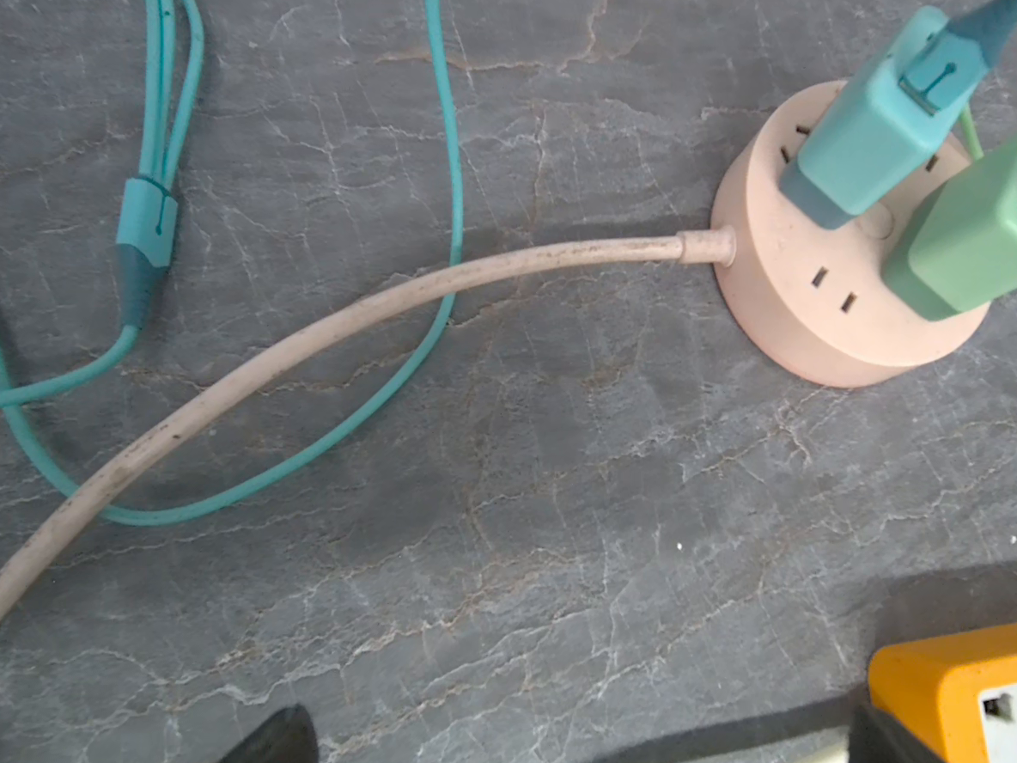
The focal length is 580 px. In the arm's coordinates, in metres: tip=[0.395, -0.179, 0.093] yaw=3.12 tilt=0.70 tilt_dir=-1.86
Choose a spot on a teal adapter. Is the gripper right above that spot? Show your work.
Teal adapter: pixel (862, 139)
Where the gripper would land: (515, 640)
Gap right in the picture ≈ 0.087 m
Gap up in the picture ≈ 0.132 m
Picture right, in the arm's axes = (cos(yaw), sin(yaw)) = (cos(3.12), sin(3.12)) = (-1.000, 0.022)
Picture up, in the arm's axes = (-sin(yaw), cos(yaw)) = (-0.022, -1.000)
Move = gap right · picture right + gap up · picture up = 0.087 · (-1.000, 0.022) + 0.132 · (-0.022, -1.000) = (-0.090, -0.130) m
Target = tip + move = (0.395, -0.179) + (-0.090, -0.130) = (0.305, -0.309) m
Distance to move = √((-0.090)² + (-0.130)²) = 0.158 m
Lined up (within 0.02 m)? 0.158 ≥ 0.02, so no
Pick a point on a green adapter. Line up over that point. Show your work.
Green adapter: pixel (986, 228)
Where the gripper would land: (515, 640)
Gap right in the picture ≈ 0.120 m
Gap up in the picture ≈ 0.108 m
Picture right, in the arm's axes = (cos(yaw), sin(yaw)) = (cos(3.12), sin(3.12)) = (-1.000, 0.022)
Picture up, in the arm's axes = (-sin(yaw), cos(yaw)) = (-0.022, -1.000)
Move = gap right · picture right + gap up · picture up = 0.120 · (-1.000, 0.022) + 0.108 · (-0.022, -1.000) = (-0.122, -0.105) m
Target = tip + move = (0.395, -0.179) + (-0.122, -0.105) = (0.273, -0.284) m
Distance to move = √((-0.122)² + (-0.105)²) = 0.161 m
Lined up to begin with (within 0.02 m)? 0.161 ≥ 0.02, so no
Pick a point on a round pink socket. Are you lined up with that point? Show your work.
Round pink socket: pixel (818, 300)
Where the gripper would land: (515, 640)
Gap right in the picture ≈ 0.095 m
Gap up in the picture ≈ 0.101 m
Picture right, in the arm's axes = (cos(yaw), sin(yaw)) = (cos(3.12), sin(3.12)) = (-1.000, 0.022)
Picture up, in the arm's axes = (-sin(yaw), cos(yaw)) = (-0.022, -1.000)
Move = gap right · picture right + gap up · picture up = 0.095 · (-1.000, 0.022) + 0.101 · (-0.022, -1.000) = (-0.097, -0.099) m
Target = tip + move = (0.395, -0.179) + (-0.097, -0.099) = (0.298, -0.278) m
Distance to move = √((-0.097)² + (-0.099)²) = 0.139 m
Lined up (within 0.02 m)? 0.139 ≥ 0.02, so no
